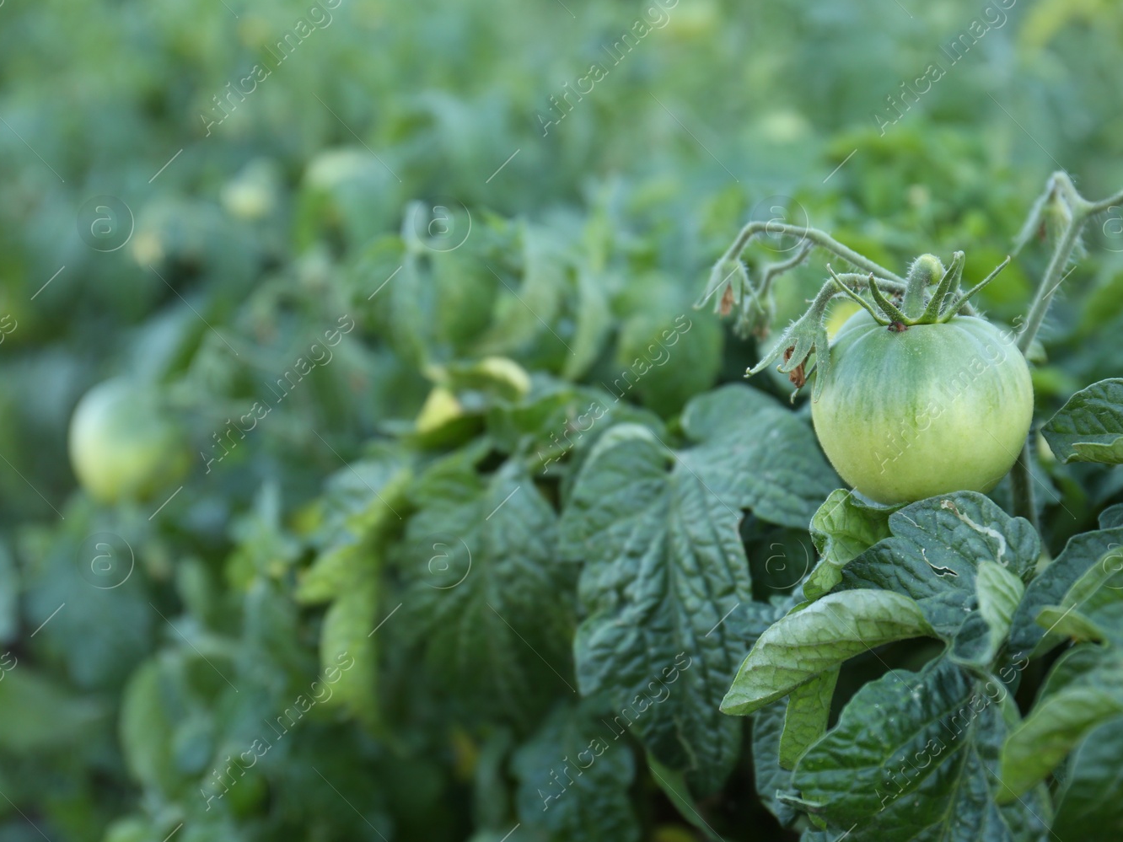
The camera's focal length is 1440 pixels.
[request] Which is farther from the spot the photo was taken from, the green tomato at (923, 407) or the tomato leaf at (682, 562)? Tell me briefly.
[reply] Looks like the tomato leaf.
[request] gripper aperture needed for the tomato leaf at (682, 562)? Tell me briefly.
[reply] It's about 2.3 in across.
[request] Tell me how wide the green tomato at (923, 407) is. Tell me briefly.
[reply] Maybe 2.2 in.
